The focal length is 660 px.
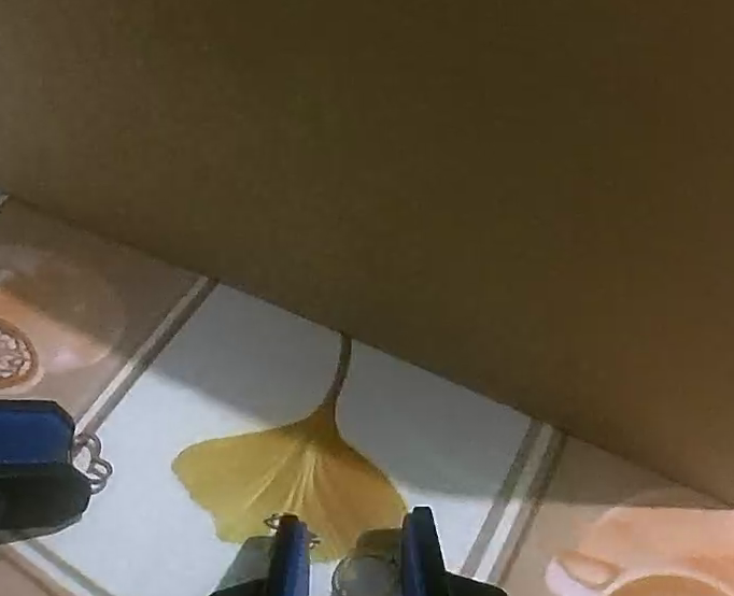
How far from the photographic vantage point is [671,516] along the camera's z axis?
0.126m

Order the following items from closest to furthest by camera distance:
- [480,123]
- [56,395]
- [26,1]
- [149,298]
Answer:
[480,123] → [26,1] → [56,395] → [149,298]

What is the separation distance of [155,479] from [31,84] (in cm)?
10.5

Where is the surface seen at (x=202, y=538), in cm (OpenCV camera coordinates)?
(-3.4, 4.9, 12.8)

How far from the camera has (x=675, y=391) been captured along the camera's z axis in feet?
0.370

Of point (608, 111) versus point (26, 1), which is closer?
point (608, 111)

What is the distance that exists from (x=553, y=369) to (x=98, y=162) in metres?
0.123

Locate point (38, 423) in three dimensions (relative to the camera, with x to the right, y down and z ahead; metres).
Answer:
(-0.068, 0.024, 0.122)

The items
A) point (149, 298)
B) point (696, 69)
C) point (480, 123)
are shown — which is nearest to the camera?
point (696, 69)

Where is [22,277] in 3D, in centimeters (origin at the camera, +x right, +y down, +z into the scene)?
(-10.5, -0.9, 18.3)

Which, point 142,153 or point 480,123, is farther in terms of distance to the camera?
point 142,153

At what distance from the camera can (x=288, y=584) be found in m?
0.094

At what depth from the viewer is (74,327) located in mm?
168

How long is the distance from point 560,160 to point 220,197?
0.080 m

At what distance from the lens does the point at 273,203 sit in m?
0.137

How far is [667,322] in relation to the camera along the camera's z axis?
103 millimetres

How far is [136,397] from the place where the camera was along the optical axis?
0.152 meters

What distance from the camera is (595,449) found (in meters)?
0.138

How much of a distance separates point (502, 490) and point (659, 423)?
0.036m

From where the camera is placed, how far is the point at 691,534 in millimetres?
123

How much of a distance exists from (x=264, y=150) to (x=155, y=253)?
0.232 feet

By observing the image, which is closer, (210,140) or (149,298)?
(210,140)

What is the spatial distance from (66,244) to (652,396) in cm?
16.9
